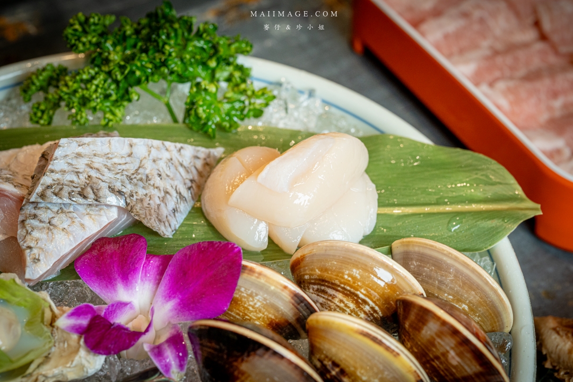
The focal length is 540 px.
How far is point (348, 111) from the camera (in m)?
0.279
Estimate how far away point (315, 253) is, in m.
0.200
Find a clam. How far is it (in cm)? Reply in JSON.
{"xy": [352, 280], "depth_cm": 19.5}
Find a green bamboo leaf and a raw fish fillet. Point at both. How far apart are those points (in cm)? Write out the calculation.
Green bamboo leaf: pixel (442, 194), depth ≈ 24.1 cm
Raw fish fillet: pixel (128, 177), depth ≈ 21.8 cm
Offset in the image plane ≈ 13.5 cm
Depth offset = 24.1 - 21.8 = 2.3 cm
Distance = √(offset in the image plane² + depth offset²) = √(13.5² + 2.3²) = 13.7 cm
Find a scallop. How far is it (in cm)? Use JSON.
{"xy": [303, 180], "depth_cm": 21.4}
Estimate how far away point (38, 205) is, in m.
0.208
